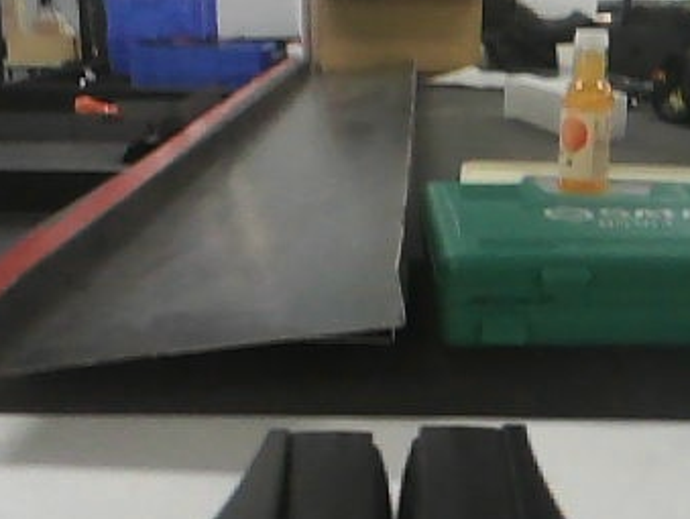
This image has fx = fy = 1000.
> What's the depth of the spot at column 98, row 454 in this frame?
27.0 inches.
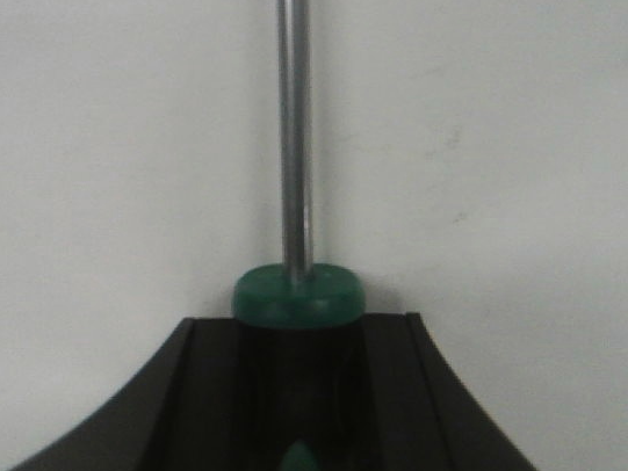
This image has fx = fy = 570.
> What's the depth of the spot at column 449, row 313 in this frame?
4.9 inches.
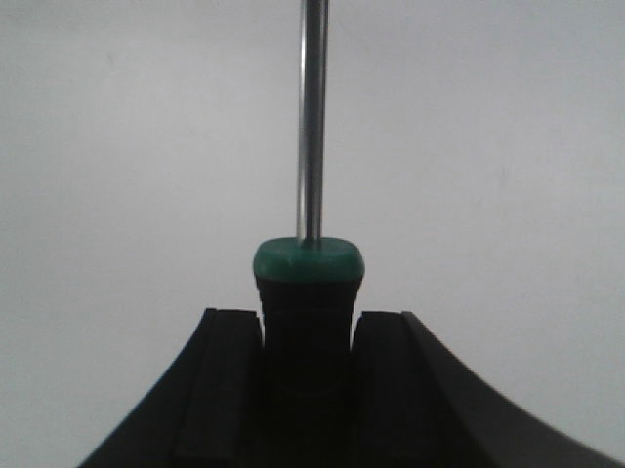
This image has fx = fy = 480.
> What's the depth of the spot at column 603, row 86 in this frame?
13.3 inches.
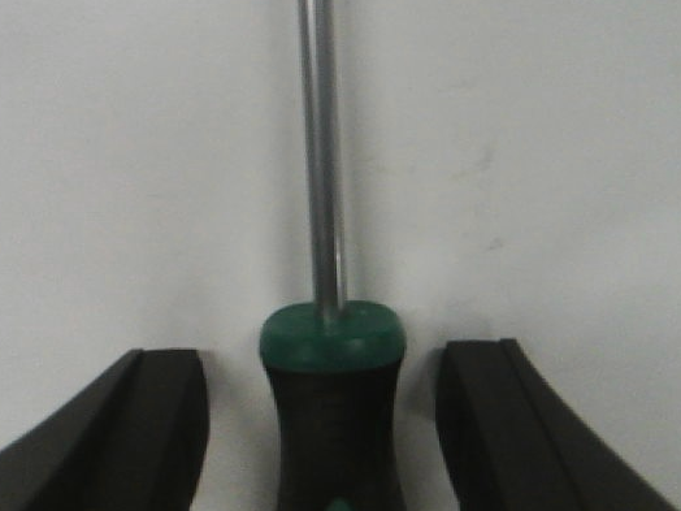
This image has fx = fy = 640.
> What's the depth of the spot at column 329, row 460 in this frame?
4.2 inches.
